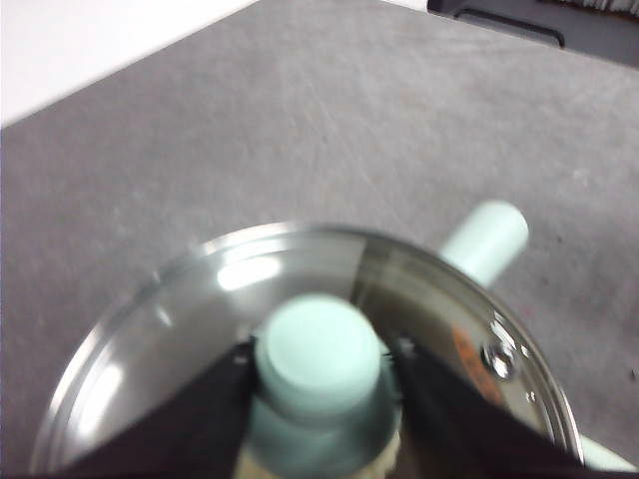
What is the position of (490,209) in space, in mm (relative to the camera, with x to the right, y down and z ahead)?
(86, -16, 239)

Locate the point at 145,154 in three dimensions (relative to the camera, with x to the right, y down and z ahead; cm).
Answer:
(-17.9, -8.5, 44.8)

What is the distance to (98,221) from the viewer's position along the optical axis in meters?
0.387

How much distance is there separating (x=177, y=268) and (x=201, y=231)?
21.7 cm

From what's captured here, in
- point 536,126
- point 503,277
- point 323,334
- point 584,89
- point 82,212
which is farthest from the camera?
point 584,89

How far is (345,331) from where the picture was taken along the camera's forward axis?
110 mm

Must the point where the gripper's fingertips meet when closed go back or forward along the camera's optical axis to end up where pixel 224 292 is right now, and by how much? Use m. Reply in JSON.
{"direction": "forward", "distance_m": 0.057}

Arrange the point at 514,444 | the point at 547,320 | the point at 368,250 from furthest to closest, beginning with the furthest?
the point at 547,320
the point at 368,250
the point at 514,444

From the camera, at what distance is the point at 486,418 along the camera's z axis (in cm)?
7.9

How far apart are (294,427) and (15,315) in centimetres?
30.5

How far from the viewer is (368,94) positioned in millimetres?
535

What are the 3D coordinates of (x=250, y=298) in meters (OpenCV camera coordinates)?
(-0.031, 0.024, 0.183)

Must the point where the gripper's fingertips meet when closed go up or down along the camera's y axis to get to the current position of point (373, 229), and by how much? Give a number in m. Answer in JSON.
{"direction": "up", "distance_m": 0.039}

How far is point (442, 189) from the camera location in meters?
0.428

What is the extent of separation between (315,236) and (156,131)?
34.8 cm

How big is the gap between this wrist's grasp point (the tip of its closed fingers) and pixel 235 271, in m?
0.072

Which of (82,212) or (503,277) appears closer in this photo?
(503,277)

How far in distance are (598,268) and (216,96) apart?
0.424 meters

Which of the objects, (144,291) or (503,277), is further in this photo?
(503,277)

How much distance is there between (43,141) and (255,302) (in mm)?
397

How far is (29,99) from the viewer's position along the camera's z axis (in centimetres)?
48.8

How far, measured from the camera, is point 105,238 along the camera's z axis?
1.227ft

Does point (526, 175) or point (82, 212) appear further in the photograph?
point (526, 175)

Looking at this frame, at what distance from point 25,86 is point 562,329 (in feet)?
1.834

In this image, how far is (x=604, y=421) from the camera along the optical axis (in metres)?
0.288

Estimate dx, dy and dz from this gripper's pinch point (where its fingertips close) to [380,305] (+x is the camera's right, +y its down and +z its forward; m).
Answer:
(0.022, -0.002, 0.069)

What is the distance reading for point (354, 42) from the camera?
0.620m
